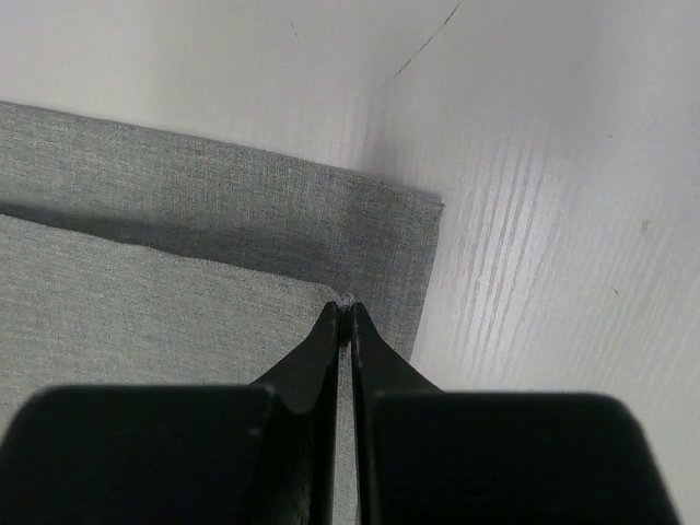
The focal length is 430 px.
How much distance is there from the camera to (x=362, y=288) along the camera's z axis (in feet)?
0.625

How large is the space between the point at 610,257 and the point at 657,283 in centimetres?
2.3

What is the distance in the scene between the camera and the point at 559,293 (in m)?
0.179

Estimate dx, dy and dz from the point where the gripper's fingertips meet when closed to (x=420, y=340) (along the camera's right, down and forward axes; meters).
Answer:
(0.034, 0.018, 0.046)

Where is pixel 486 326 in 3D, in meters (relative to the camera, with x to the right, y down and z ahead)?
(0.059, 0.028, 0.188)

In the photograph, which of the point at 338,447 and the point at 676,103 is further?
the point at 676,103

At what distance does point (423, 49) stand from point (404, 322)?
0.112 meters

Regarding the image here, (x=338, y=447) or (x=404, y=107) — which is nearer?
(x=338, y=447)

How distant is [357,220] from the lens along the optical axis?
181 millimetres

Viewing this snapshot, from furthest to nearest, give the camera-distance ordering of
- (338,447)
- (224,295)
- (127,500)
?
1. (224,295)
2. (338,447)
3. (127,500)

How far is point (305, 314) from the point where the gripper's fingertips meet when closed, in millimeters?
49

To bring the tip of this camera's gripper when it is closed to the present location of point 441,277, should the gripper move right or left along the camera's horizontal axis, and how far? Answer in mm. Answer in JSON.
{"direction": "right", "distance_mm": 41}

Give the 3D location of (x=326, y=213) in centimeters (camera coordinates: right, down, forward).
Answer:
(-1.1, -2.0, 18.1)

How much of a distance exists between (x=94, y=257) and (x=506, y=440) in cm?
22.1

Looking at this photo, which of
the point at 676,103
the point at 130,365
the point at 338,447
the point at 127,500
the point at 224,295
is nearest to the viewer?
the point at 127,500

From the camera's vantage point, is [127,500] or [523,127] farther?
[523,127]

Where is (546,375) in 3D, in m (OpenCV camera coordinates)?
(0.088, 0.051, 0.192)

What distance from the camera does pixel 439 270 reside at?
0.602 ft

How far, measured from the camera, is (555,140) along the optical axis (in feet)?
0.529

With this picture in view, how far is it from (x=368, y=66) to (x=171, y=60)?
0.081 m

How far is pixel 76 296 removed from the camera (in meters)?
0.214

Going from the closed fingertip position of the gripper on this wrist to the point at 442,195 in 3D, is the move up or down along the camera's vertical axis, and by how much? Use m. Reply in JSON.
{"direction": "up", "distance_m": 0.045}

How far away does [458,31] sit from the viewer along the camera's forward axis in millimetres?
155

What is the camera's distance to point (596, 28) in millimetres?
149

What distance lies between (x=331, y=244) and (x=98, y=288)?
0.121 m

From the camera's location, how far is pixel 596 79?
153 mm
